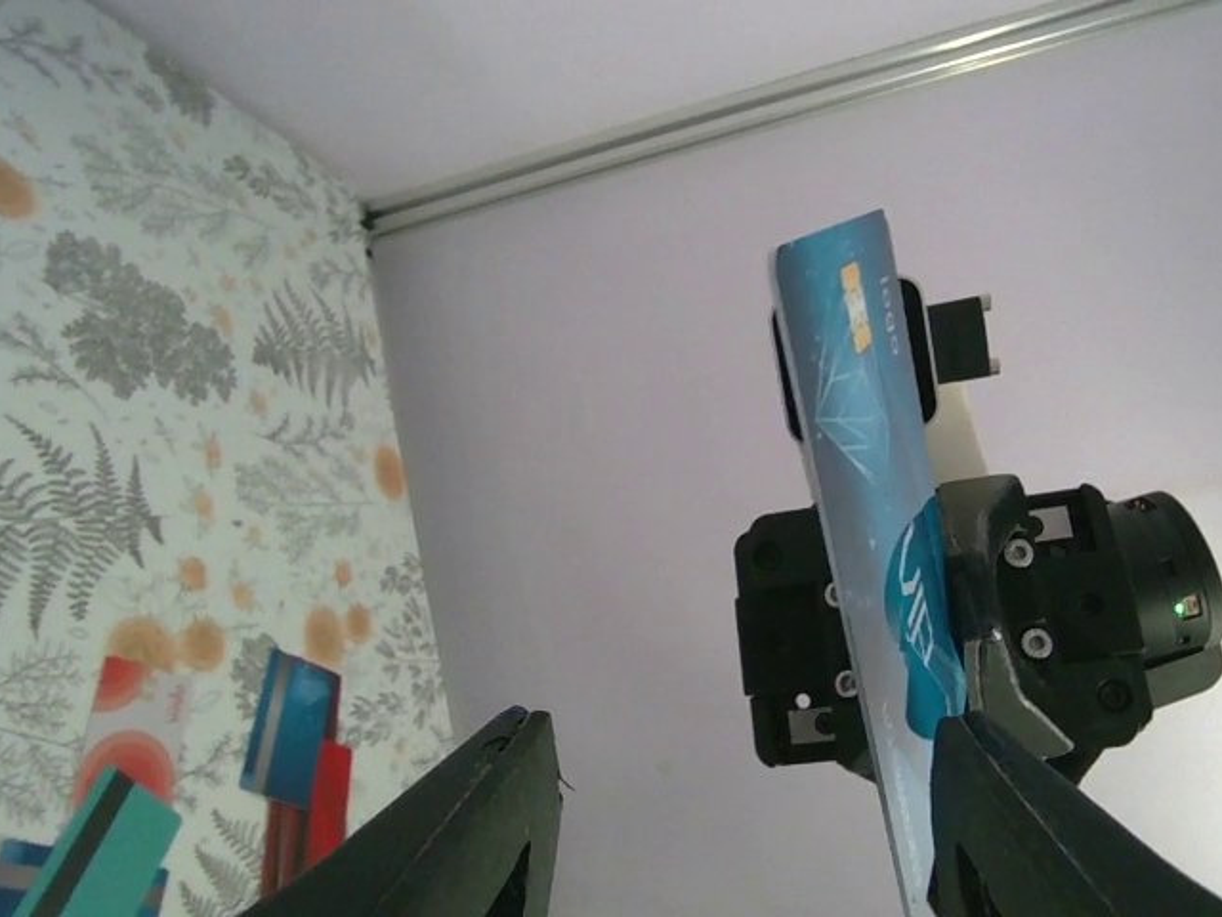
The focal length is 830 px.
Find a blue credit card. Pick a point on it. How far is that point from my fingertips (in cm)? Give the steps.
Where the fingertips would meet: pixel (749, 755), depth ~ 9.5 cm
Blue credit card: pixel (293, 726), depth ~ 50.4 cm
Ahead = object depth - fingertip depth = 50.4 - 9.5 = 40.9 cm
Right of the fingertips ~ -27.2 cm
Down from the fingertips ~ 13.2 cm
Total distance = sqrt(ahead**2 + right**2 + down**2) = sqrt(40.9**2 + (-27.2)**2 + 13.2**2) = 50.9 cm
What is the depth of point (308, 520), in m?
0.57
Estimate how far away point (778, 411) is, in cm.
75.4
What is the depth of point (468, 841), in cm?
6.6
